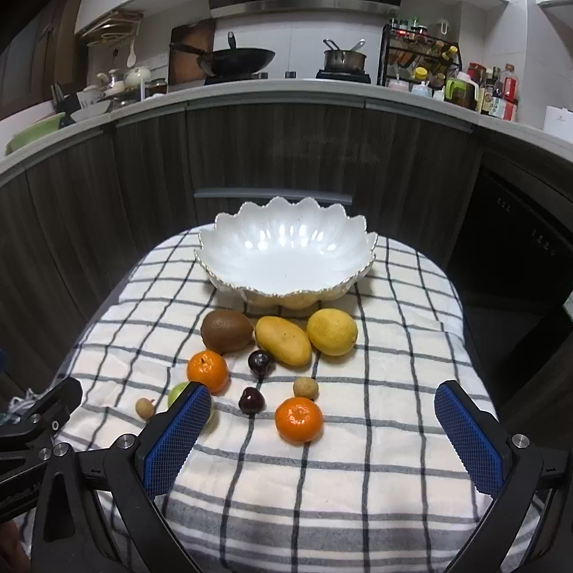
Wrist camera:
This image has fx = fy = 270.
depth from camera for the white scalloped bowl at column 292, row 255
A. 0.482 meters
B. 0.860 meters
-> A
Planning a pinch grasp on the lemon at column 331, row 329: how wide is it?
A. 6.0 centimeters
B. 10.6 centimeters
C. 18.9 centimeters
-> A
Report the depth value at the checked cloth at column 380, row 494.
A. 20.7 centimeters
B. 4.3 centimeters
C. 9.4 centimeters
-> A
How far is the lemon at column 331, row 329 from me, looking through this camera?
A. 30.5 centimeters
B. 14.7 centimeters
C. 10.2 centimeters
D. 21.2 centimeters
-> A
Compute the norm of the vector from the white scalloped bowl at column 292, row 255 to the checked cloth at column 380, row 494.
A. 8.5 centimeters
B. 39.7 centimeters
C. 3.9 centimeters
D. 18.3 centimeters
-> B
